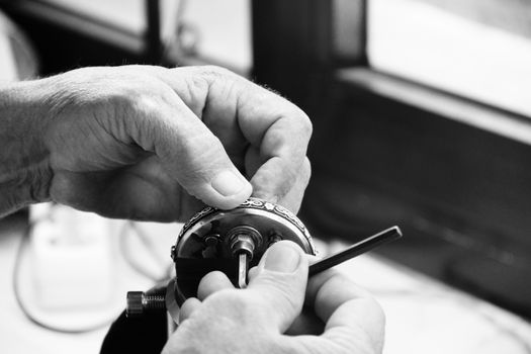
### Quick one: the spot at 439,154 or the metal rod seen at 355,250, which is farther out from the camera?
The spot at 439,154.

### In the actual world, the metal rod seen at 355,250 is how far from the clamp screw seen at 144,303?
4.6 inches.

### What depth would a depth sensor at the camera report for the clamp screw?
24.8 inches.

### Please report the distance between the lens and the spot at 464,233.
35.9 inches.

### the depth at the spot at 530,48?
34.6 inches.

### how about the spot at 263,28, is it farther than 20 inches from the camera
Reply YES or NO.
YES.

